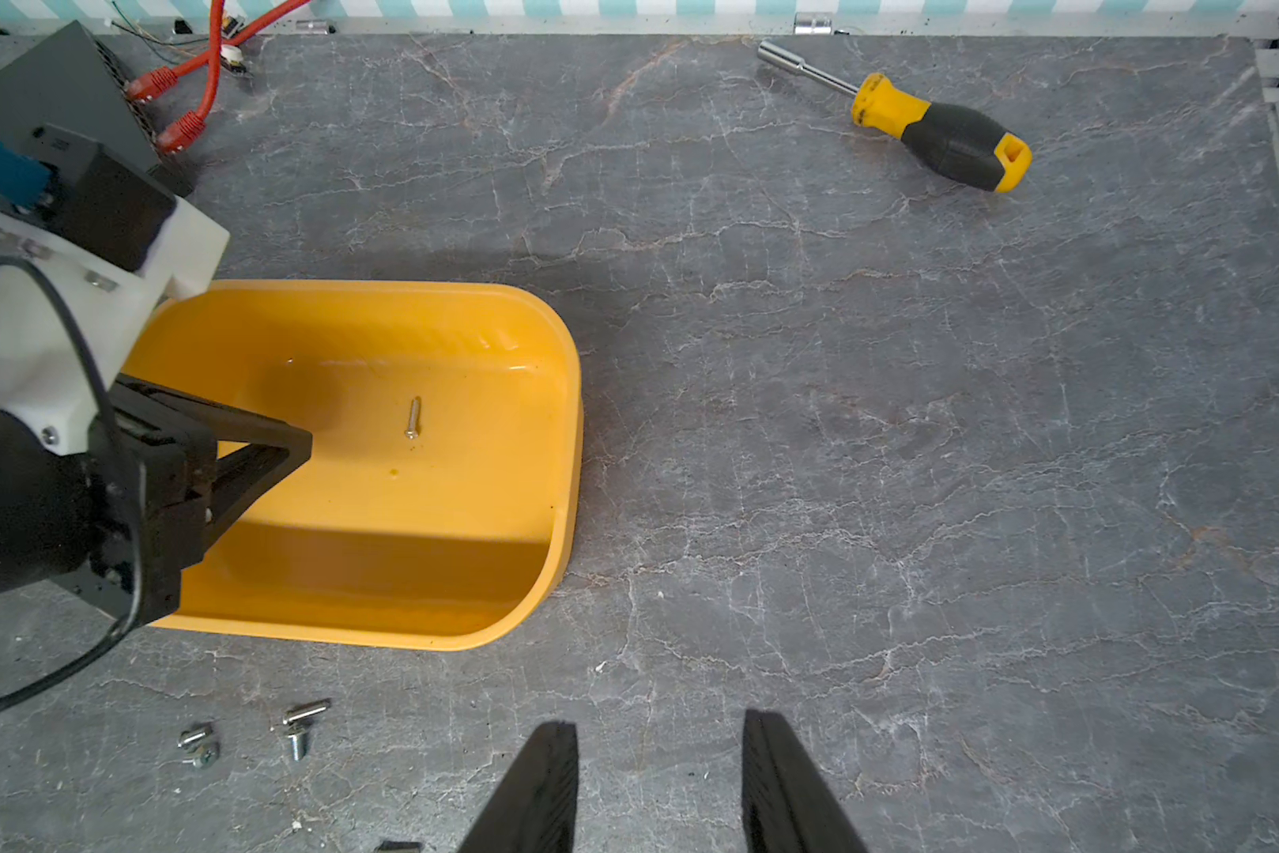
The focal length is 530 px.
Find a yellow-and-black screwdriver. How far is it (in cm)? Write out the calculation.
Location: (952, 136)
Endpoints: (758, 56), (1025, 171)
Span in the image = √((1025 − 758)² + (171 − 56)²) = 291 px
Physical span ≈ 18.8 cm
Depth = focal length × physical span / span in the image = 530 × 18.8 / 291 = 34.2 cm
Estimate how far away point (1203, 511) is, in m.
0.284
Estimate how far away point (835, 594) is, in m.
0.287
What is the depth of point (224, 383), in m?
0.329
